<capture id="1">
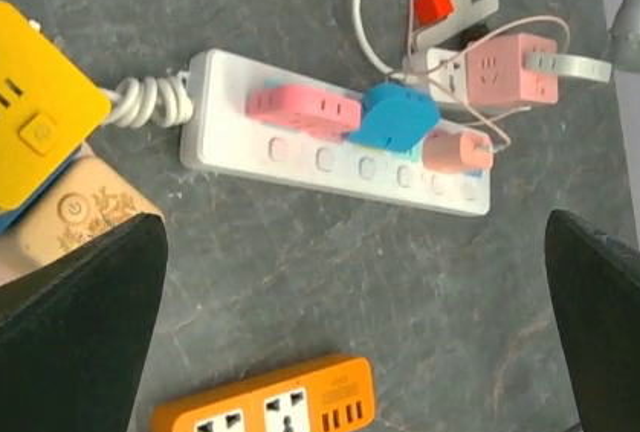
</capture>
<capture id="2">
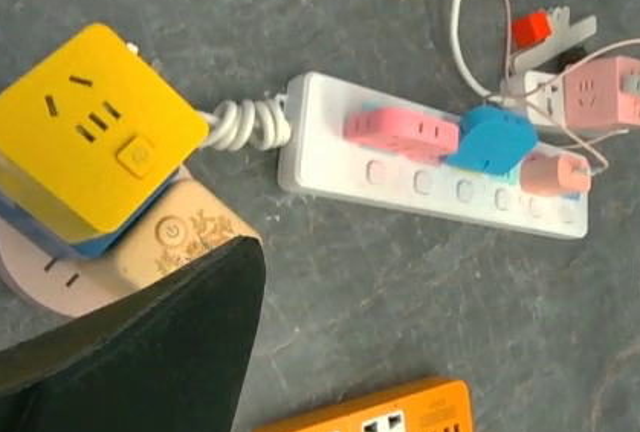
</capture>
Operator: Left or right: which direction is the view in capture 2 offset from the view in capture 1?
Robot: left
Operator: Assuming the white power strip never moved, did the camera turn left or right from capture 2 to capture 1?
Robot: right
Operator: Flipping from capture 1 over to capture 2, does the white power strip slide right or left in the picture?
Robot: right
